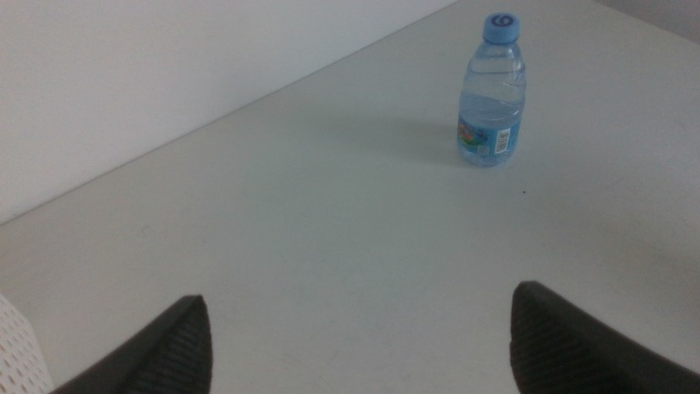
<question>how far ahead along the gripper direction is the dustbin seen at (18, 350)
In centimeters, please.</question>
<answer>23.2 centimeters</answer>
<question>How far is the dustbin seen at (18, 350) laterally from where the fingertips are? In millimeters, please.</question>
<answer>left 275 millimeters</answer>
